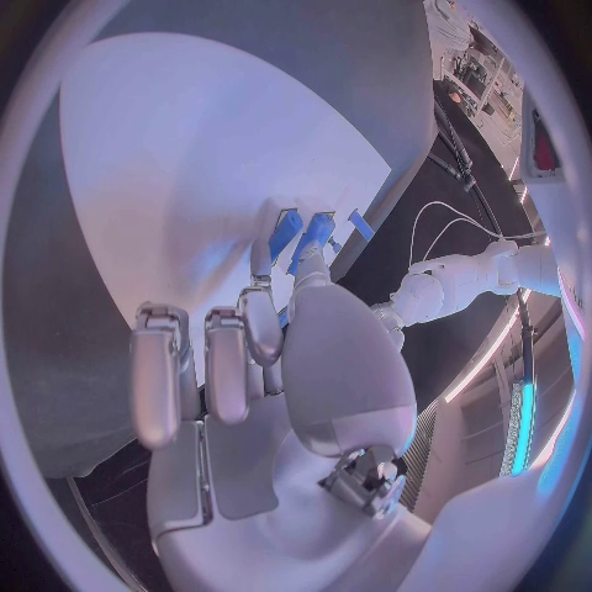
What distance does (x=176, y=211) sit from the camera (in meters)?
0.069

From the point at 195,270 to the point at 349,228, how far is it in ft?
0.906

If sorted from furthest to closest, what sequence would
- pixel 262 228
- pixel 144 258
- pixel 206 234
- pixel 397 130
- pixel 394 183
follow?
pixel 394 183, pixel 397 130, pixel 262 228, pixel 206 234, pixel 144 258

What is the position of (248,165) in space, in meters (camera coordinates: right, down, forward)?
(-0.024, -0.059, 0.083)

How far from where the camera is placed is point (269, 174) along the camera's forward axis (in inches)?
3.81

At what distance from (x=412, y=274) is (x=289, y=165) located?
35.6 cm

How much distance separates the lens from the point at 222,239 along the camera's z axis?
0.106 meters

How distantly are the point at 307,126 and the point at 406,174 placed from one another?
1.530ft

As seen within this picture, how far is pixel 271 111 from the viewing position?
6.7cm

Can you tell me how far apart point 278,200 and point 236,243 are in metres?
0.041

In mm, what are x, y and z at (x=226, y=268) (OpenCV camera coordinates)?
(-52, -17, 129)

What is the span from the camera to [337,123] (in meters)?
0.100

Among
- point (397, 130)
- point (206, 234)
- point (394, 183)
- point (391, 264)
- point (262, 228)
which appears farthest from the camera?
point (391, 264)

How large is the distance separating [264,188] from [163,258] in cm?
7.3

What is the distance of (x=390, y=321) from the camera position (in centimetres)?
34.3

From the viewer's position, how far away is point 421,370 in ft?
2.588

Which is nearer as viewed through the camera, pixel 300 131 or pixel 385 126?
pixel 300 131

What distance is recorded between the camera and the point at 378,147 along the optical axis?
6.37 inches

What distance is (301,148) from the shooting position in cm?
9.8

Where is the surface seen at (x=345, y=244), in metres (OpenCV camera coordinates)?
(0.140, -0.101, 0.395)

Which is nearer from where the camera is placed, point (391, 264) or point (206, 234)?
point (206, 234)

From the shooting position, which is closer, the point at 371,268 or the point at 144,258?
the point at 144,258

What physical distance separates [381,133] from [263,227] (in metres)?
0.175
